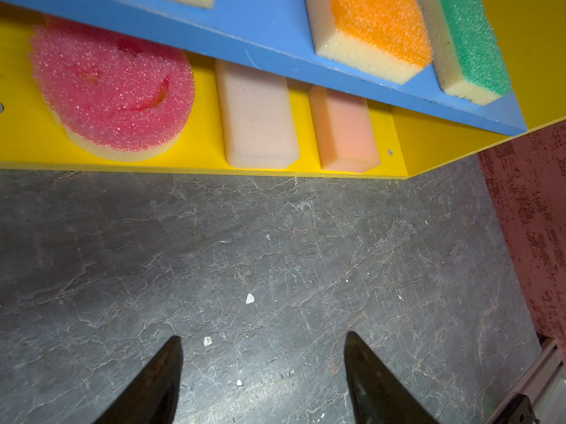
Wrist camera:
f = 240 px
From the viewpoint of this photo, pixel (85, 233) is 0.17m away.
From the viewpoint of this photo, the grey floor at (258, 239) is 0.24m away.
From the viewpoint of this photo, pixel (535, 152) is 0.55m away.
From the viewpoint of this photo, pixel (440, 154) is 0.35m away.
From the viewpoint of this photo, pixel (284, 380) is 0.22m away.
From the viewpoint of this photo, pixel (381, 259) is 0.33m away.
